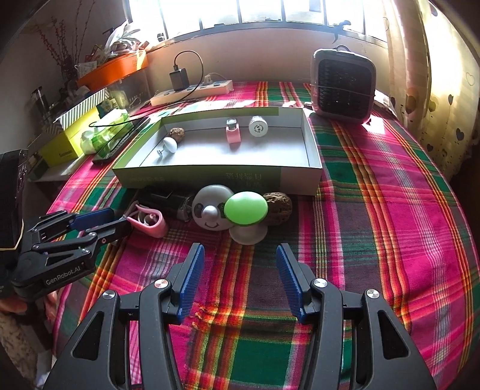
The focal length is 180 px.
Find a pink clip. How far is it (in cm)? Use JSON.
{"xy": [149, 221], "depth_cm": 16.7}
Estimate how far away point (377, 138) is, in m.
0.24
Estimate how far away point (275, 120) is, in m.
0.26
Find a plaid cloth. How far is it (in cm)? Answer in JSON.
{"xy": [384, 224], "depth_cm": 14.1}
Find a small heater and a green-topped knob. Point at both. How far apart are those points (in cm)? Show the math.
Small heater: pixel (342, 77), depth ≈ 21.4 cm
Green-topped knob: pixel (247, 207), depth ≈ 13.9 cm
Offset across the image ≈ 26.1 cm
Depth offset = 21.4 - 13.9 = 7.5 cm
Distance = sqrt(offset across the image^2 + depth offset^2) = sqrt(26.1^2 + 7.5^2) = 27.2 cm
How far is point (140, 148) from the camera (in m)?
0.24
